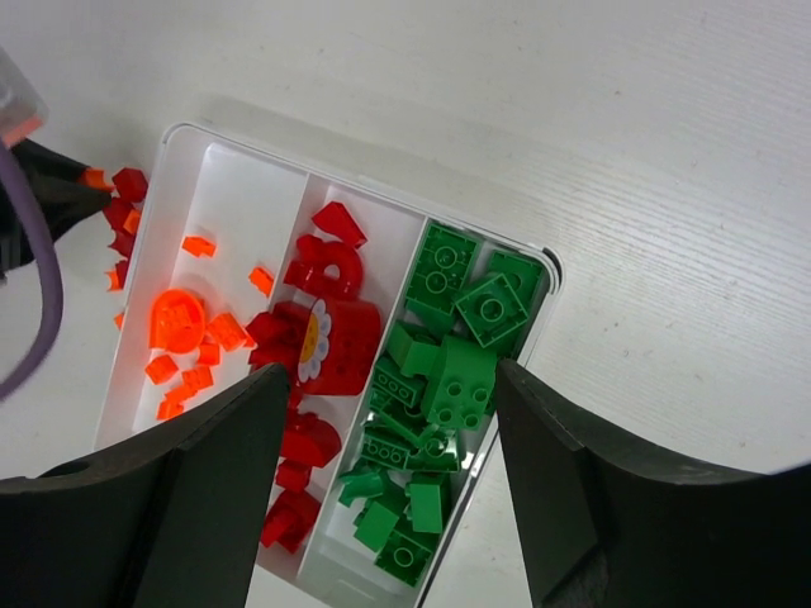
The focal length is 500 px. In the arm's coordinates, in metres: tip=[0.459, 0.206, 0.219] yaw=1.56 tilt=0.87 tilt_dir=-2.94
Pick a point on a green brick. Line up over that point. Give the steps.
Green brick: pixel (491, 309)
Going straight down, the gripper lands at: (462, 331)
Error right in the picture ≈ 0.019 m
Error up in the picture ≈ 0.013 m
Picture right, in the arm's axes = (cos(yaw), sin(yaw)) = (cos(1.56), sin(1.56)) = (0.011, 1.000)
Picture up, in the arm's axes = (-sin(yaw), cos(yaw)) = (-1.000, 0.011)
Move = error right × picture right + error up × picture up = 0.019 × (0.011, 1.000) + 0.013 × (-1.000, 0.011) = (-0.013, 0.019) m
Goal = tip + move = (0.459, 0.206) + (-0.013, 0.019) = (0.446, 0.225) m
Length of the move = √((-0.013)² + 0.019²) = 0.023 m
Lined up already (within 0.02 m)? 0.023 ≥ 0.02, so no
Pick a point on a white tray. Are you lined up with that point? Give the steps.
White tray: pixel (218, 186)
Going straight down, the gripper lands at: (462, 331)
Error right in the picture ≈ -0.178 m
Error up in the picture ≈ 0.100 m
Picture right, in the arm's axes = (cos(yaw), sin(yaw)) = (cos(1.56), sin(1.56)) = (0.011, 1.000)
Picture up, in the arm's axes = (-sin(yaw), cos(yaw)) = (-1.000, 0.011)
Move = error right × picture right + error up × picture up = -0.178 × (0.011, 1.000) + 0.100 × (-1.000, 0.011) = (-0.102, -0.177) m
Goal = tip + move = (0.459, 0.206) + (-0.102, -0.177) = (0.357, 0.029) m
Length of the move = √((-0.102)² + (-0.177)²) = 0.204 m
Lined up (within 0.02 m)? 0.204 ≥ 0.02, so no
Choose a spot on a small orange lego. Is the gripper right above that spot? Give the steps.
Small orange lego: pixel (198, 246)
Going straight down, the gripper lands at: (462, 331)
Error right in the picture ≈ -0.189 m
Error up in the picture ≈ 0.057 m
Picture right, in the arm's axes = (cos(yaw), sin(yaw)) = (cos(1.56), sin(1.56)) = (0.011, 1.000)
Picture up, in the arm's axes = (-sin(yaw), cos(yaw)) = (-1.000, 0.011)
Move = error right × picture right + error up × picture up = -0.189 × (0.011, 1.000) + 0.057 × (-1.000, 0.011) = (-0.059, -0.188) m
Goal = tip + move = (0.459, 0.206) + (-0.059, -0.188) = (0.400, 0.018) m
Length of the move = √((-0.059)² + (-0.188)²) = 0.197 m
Lined up (within 0.02 m)? 0.197 ≥ 0.02, so no
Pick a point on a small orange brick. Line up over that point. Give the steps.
Small orange brick: pixel (226, 332)
Going straight down, the gripper lands at: (462, 331)
Error right in the picture ≈ -0.170 m
Error up in the picture ≈ -0.005 m
Picture right, in the arm's axes = (cos(yaw), sin(yaw)) = (cos(1.56), sin(1.56)) = (0.011, 1.000)
Picture up, in the arm's axes = (-sin(yaw), cos(yaw)) = (-1.000, 0.011)
Move = error right × picture right + error up × picture up = -0.170 × (0.011, 1.000) + (-0.005) × (-1.000, 0.011) = (0.003, -0.170) m
Goal = tip + move = (0.459, 0.206) + (0.003, -0.170) = (0.462, 0.036) m
Length of the move = √(0.003² + (-0.170)²) = 0.170 m
Lined up already (within 0.02 m)? 0.170 ≥ 0.02, so no
